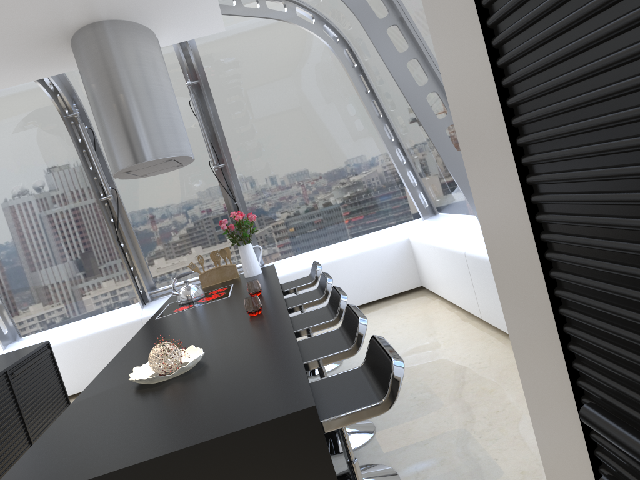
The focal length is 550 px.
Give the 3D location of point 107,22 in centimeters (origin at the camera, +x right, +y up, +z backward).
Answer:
(-141, 144, -368)

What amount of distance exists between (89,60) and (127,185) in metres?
2.41

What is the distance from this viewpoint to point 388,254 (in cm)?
620

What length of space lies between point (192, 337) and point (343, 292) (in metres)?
0.87

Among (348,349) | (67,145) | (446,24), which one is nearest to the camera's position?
(446,24)

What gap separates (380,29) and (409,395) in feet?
8.88

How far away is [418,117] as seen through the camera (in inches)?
170

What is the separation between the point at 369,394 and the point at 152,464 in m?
0.71

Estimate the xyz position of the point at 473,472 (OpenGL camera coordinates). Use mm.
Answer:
(706, -1071, -2550)

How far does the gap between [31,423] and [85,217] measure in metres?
2.63

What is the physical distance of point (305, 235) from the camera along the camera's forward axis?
21.5ft

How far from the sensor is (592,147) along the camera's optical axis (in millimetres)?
672

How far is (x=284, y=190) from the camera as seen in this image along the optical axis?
20.7 ft

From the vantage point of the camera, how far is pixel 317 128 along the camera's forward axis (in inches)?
242

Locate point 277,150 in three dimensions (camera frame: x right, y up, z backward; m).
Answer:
(-0.48, 1.00, -6.15)

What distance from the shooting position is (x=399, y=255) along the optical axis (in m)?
6.22

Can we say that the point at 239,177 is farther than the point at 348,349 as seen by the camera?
Yes

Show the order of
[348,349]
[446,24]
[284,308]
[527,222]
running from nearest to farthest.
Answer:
1. [527,222]
2. [446,24]
3. [348,349]
4. [284,308]

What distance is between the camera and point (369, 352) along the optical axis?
2.11 meters

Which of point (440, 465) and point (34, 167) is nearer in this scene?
point (440, 465)

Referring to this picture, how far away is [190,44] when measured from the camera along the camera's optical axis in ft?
17.7

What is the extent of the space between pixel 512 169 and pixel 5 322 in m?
6.61
